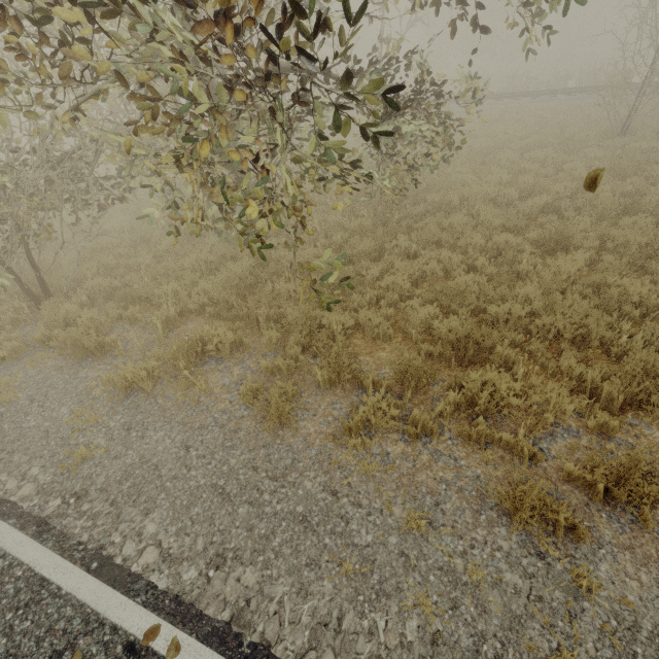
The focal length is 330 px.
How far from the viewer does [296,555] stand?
3201mm

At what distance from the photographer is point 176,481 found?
3.90 m

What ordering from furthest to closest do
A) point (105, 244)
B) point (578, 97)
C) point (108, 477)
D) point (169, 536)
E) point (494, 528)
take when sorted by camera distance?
point (578, 97)
point (105, 244)
point (108, 477)
point (169, 536)
point (494, 528)

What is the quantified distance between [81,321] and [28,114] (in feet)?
15.1

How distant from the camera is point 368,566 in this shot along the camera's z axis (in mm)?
3016

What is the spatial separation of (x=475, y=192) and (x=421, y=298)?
520cm

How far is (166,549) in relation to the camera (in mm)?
3344

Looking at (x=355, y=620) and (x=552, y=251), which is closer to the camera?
(x=355, y=620)

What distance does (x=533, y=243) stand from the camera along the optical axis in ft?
24.5

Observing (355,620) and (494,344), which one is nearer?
(355,620)

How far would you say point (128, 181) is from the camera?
5.62m

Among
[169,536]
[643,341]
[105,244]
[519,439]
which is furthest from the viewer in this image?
[105,244]

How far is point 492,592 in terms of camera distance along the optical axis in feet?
9.34

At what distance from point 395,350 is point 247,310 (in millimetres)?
2862

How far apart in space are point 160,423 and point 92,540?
144cm

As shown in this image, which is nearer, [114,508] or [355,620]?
[355,620]

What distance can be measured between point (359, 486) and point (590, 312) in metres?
4.40

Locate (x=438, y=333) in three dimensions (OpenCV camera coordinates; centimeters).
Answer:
(177, 6, 538)

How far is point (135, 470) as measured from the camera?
407 centimetres

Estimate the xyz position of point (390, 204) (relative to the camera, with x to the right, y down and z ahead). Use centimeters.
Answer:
(170, -347, 914)

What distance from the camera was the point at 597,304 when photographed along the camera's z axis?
5500mm

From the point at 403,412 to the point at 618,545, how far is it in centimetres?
231

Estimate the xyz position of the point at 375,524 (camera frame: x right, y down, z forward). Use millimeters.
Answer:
(465, 1981, 3346)
